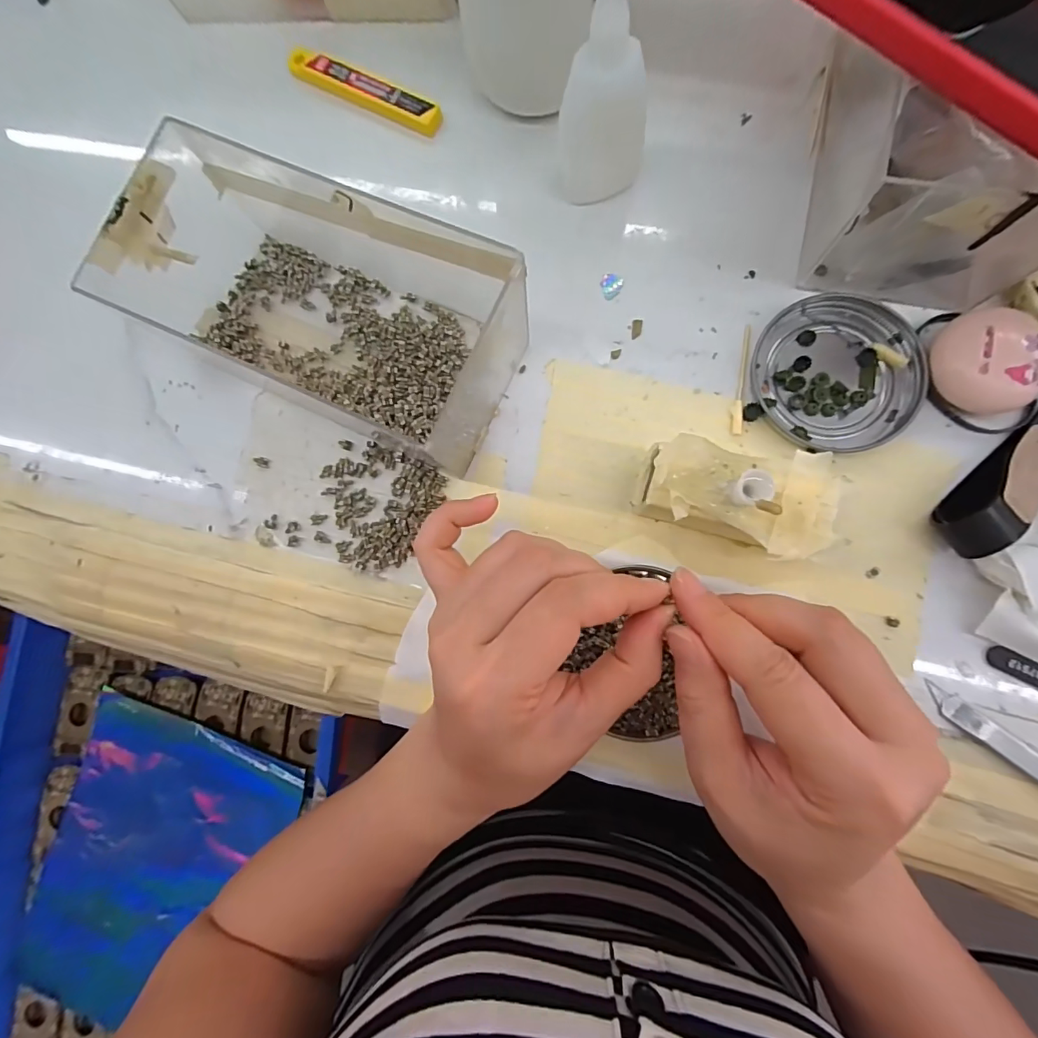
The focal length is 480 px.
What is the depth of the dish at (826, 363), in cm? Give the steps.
Edge pixels: (748, 373), (928, 373)
Actual size ≈ 9.0 cm
Size in the image = 928 - 748 = 180 px
Depth = focal length * actual size / size in the image = 480 * 9.0 / 180 = 24.0 cm
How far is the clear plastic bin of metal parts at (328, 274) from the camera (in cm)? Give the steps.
Edge pixels: (118, 195), (513, 375)
Actual size ≈ 21.4 cm
Size in the image = sqrt((513 - 118)^2 + (375 - 195)^2) = 434 px
Depth = focal length * actual size / size in the image = 480 * 21.4 / 434 = 23.7 cm
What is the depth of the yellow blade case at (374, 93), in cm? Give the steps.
Edge pixels: (288, 56), (441, 125)
Actual size ≈ 9.8 cm
Size in the image = sqrt((441 - 288)^2 + (125 - 56)^2) = 168 px
Depth = focal length * actual size / size in the image = 480 * 9.8 / 168 = 28.0 cm
